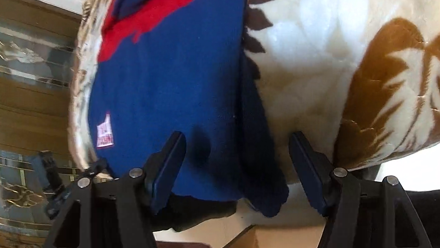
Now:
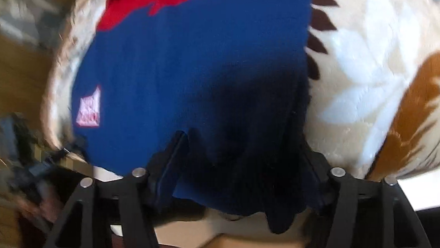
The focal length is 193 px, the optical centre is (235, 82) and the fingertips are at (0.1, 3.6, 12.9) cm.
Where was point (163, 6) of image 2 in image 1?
[143, 32]
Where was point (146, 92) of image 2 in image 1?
[138, 110]
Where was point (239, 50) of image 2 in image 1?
[192, 66]
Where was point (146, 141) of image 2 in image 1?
[144, 151]
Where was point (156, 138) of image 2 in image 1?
[151, 147]
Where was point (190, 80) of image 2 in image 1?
[163, 96]
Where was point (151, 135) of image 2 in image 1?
[146, 145]
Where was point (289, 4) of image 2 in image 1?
[227, 12]
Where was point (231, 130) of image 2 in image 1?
[197, 134]
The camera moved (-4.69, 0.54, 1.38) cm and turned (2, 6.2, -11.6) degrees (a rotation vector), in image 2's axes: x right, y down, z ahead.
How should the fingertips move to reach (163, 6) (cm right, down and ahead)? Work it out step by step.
Match in image 1: (143, 32)
Lens distortion: too large to triangulate
Depth by eye ≈ 19.3 cm
Right of the camera ≈ -8.0 cm
Down from the camera ≈ -8.5 cm
From the fingertips = (right, down, depth) - fingertips = (-8.0, -8.5, 19.3) - (0.1, 3.6, 12.9) = (-8.1, -12.1, 6.4) cm
Is that point where the fingertips would close? no
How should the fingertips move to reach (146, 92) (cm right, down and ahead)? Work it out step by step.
Match in image 1: (138, 110)
Lens distortion: too large to triangulate
Depth by eye ≈ 15.7 cm
Right of the camera ≈ -7.9 cm
Down from the camera ≈ 0.8 cm
From the fingertips = (right, down, depth) - fingertips = (-7.9, 0.8, 15.7) - (0.1, 3.6, 12.9) = (-8.0, -2.8, 2.8) cm
Is that point where the fingertips would close? no
